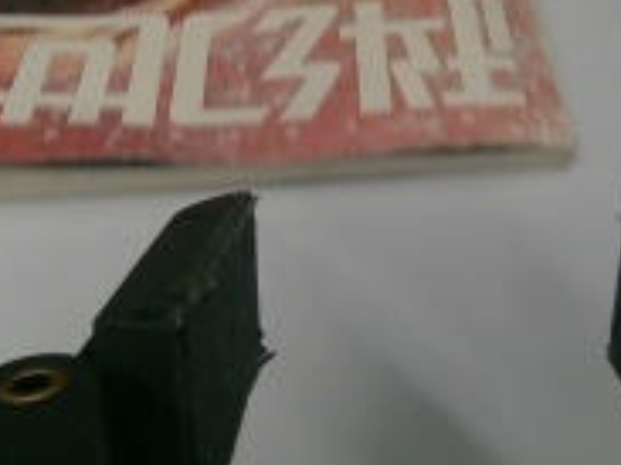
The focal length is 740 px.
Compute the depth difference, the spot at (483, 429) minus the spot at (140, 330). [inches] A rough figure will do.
3 inches.
